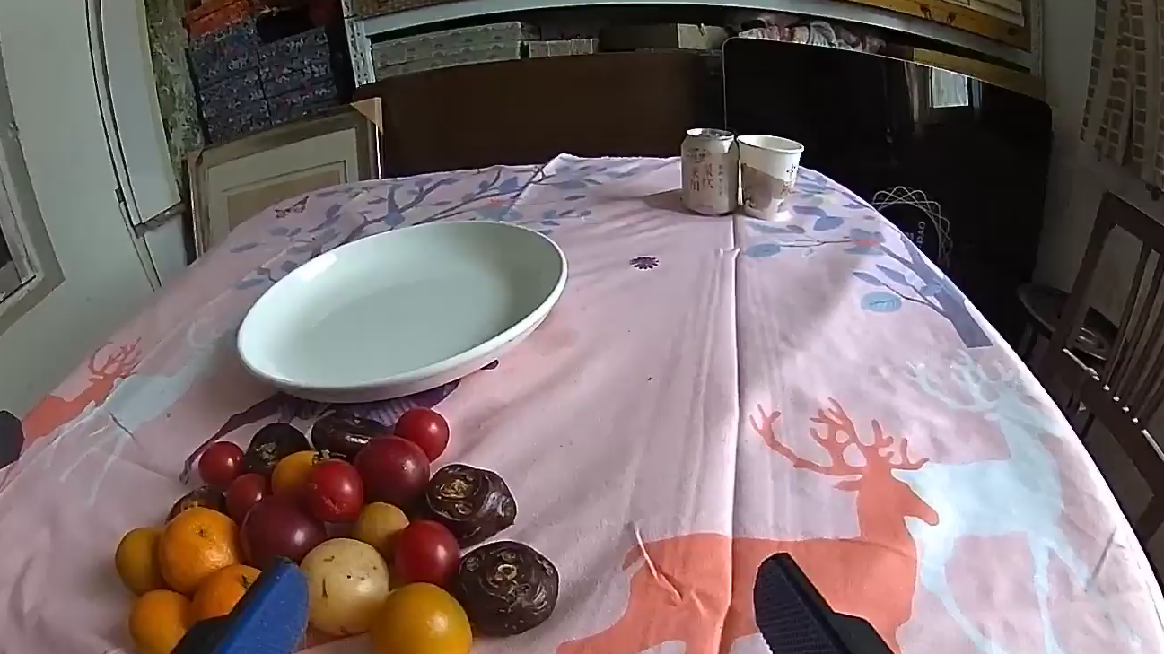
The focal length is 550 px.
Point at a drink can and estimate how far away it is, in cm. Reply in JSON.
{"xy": [706, 155], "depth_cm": 52.4}
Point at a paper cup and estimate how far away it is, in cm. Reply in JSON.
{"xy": [765, 160], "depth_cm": 49.6}
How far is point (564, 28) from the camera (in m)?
1.194
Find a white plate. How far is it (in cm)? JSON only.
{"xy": [406, 309], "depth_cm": 43.3}
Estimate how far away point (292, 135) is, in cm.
127.6
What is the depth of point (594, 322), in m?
0.398
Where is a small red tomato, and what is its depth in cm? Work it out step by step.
Pixel: (422, 427)
Endpoints: (403, 413), (446, 446)
Size in the image = sqrt((446 - 403)^2 + (446 - 413)^2) = 54 px
Real size ≈ 2.9 cm
Distance = focal length * real size / size in the image = 550 * 2.9 / 54 = 29.5 cm
